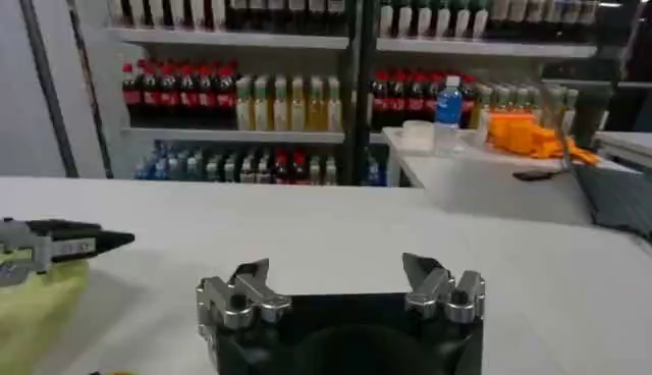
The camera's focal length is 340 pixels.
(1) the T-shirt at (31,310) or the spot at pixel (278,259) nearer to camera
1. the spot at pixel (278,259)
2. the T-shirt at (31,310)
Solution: 2
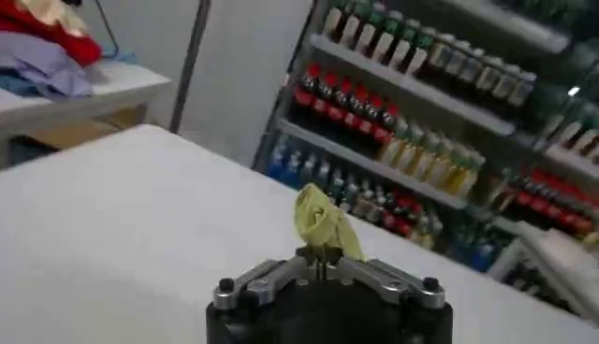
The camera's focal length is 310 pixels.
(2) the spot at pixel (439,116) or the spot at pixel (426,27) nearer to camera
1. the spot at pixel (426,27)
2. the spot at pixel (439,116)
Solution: 1
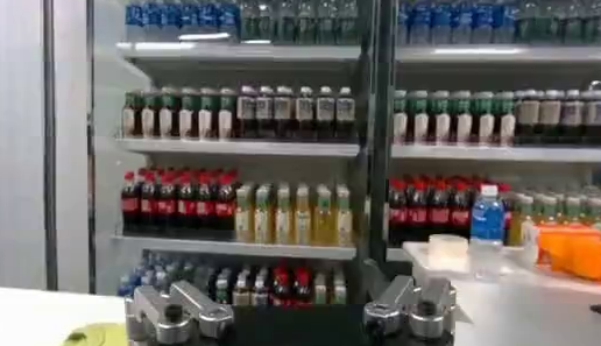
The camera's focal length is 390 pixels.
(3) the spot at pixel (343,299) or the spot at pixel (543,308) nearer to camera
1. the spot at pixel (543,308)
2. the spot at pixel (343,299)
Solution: 1
